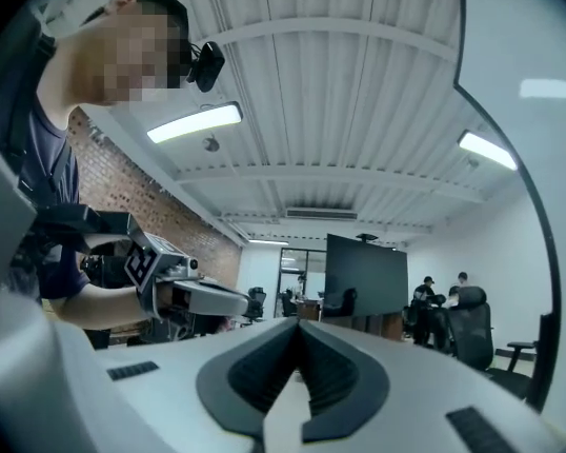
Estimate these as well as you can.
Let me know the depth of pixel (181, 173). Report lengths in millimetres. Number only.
2596

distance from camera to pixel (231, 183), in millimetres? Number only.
2864

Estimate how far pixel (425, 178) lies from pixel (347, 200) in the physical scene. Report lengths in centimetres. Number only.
143.7

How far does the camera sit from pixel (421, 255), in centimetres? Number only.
330.8

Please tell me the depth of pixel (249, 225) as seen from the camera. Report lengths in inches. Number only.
169.6

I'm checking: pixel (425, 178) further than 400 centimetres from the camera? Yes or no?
No.

